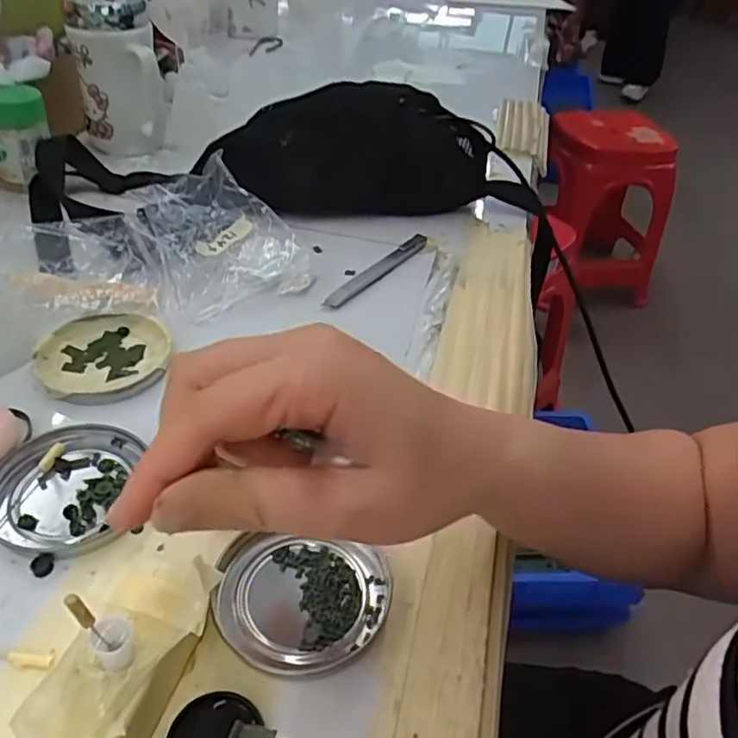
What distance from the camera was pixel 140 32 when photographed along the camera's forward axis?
1.924 ft

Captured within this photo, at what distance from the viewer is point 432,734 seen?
0.25 meters

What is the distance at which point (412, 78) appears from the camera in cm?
102.4

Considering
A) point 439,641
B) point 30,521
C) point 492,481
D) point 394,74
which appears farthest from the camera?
point 394,74

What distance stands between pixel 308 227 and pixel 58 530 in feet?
1.11

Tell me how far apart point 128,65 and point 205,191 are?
174mm

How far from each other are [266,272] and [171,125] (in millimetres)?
297

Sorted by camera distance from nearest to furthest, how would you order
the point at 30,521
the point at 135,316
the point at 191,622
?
the point at 191,622 < the point at 30,521 < the point at 135,316

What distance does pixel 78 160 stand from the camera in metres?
0.56

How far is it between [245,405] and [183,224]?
1.097ft

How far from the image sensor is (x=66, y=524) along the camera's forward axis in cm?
30.6

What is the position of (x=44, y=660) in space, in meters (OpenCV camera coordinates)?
(-0.133, 0.120, 0.257)

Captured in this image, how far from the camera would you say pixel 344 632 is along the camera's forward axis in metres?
0.28

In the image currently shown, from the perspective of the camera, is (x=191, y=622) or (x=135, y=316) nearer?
(x=191, y=622)

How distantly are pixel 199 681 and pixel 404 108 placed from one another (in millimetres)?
460

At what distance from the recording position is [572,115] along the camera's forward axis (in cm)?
177.0

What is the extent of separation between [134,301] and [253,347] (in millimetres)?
263

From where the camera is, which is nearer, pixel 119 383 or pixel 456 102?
pixel 119 383

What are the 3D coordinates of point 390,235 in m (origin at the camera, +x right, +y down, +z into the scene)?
(0.019, -0.118, 0.552)

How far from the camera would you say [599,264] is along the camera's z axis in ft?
5.96

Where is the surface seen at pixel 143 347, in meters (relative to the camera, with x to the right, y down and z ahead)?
(-0.148, -0.014, 0.412)

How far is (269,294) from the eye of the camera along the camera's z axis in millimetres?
458

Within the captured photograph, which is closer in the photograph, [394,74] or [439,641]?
[439,641]
